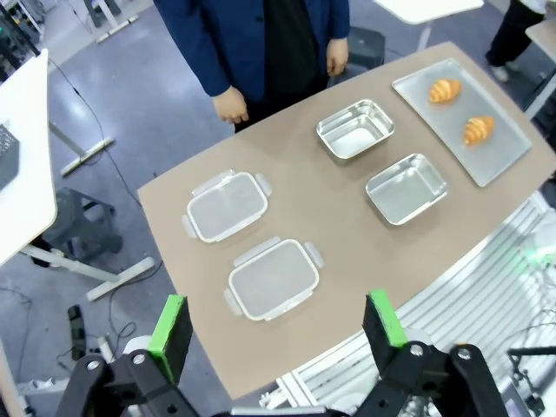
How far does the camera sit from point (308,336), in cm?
64.9 centimeters

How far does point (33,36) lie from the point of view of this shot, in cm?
282.4 centimeters

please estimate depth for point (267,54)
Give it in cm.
73.9 centimeters

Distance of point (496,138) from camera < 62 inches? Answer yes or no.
Yes

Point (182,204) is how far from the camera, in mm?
786 millimeters

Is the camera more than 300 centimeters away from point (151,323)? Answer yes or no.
No

